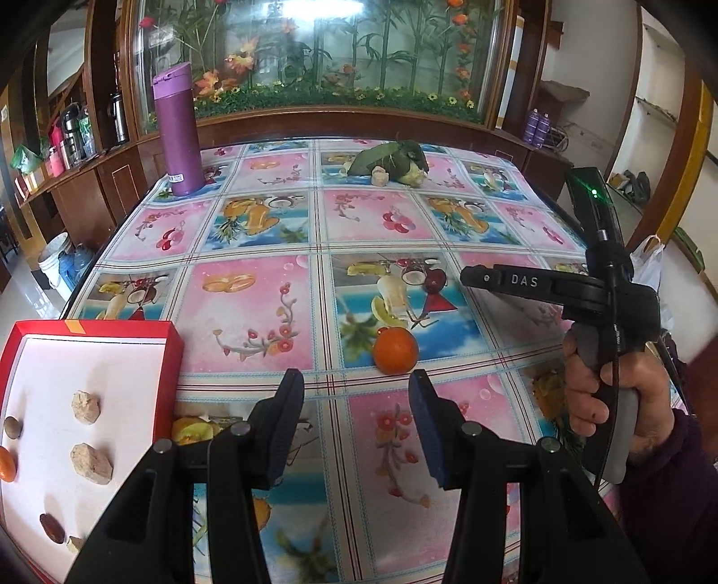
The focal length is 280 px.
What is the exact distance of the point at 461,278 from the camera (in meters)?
0.241

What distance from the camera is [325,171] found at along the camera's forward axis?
16.66 inches

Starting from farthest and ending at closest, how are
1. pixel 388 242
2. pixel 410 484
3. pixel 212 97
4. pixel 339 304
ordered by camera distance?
1. pixel 212 97
2. pixel 388 242
3. pixel 339 304
4. pixel 410 484

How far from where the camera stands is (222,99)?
86.9 centimetres

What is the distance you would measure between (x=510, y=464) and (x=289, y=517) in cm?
12.8

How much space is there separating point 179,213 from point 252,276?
0.667 ft

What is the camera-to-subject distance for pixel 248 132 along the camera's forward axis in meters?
0.970

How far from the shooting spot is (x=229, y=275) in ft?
0.812

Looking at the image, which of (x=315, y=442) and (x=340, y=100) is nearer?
(x=315, y=442)

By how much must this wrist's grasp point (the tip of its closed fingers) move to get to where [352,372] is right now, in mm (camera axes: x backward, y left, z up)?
(-63, 3, -14)

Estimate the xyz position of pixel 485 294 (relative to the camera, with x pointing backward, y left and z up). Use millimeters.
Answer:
(-258, -131, 10)

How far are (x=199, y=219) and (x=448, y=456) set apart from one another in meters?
0.371

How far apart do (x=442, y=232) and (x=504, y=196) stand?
237 mm

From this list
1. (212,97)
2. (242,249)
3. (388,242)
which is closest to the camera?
(242,249)

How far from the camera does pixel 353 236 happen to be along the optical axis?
0.300 meters

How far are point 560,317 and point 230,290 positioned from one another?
0.344 m

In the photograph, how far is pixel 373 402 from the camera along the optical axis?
0.588ft

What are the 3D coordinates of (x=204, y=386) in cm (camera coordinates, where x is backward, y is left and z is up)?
(-17.3, 11.0, -6.0)

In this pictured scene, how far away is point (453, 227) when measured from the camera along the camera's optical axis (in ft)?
1.092

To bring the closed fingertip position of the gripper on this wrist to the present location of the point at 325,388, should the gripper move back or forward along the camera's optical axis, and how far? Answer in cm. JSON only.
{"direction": "forward", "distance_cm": 5.3}

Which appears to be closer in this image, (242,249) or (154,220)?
(242,249)

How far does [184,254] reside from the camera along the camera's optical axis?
0.264 m

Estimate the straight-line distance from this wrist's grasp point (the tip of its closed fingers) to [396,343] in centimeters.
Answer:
5.6

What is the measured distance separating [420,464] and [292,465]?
3.13 inches

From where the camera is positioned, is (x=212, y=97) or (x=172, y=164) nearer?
(x=172, y=164)

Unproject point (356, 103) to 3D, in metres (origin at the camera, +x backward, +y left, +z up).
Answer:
(-1.015, -0.001, 0.905)

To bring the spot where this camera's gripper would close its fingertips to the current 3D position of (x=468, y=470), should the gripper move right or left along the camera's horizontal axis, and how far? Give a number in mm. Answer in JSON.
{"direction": "right", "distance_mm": 32}
